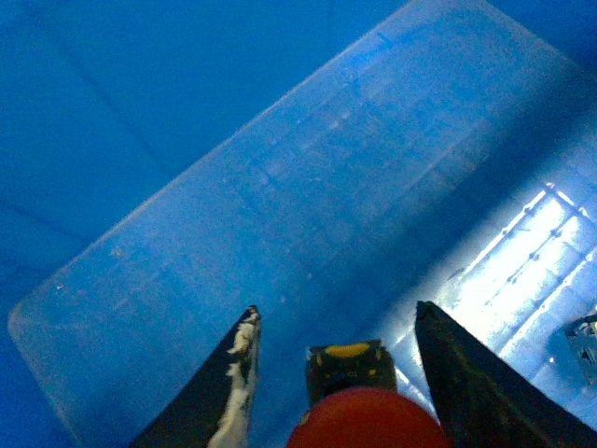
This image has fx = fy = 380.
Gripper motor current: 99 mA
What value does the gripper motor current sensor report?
The gripper motor current sensor reports 99 mA.
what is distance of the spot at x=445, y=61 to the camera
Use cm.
Approximately 27.6 centimetres.
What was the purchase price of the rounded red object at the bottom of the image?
The price of the red object cannot be determined from the photo.
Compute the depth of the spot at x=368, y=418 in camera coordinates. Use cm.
Approximately 6.8 centimetres.
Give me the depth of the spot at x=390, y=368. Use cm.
Approximately 9.9 centimetres.
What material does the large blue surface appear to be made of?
Possibly plastic or painted metal.
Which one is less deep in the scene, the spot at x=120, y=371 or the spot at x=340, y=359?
The spot at x=340, y=359.
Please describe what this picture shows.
The picture shows a close view of a scuffed blue surface or container, with dark gripper fingers and a rounded red object at the bottom edge and a bright, reflective area to the right.
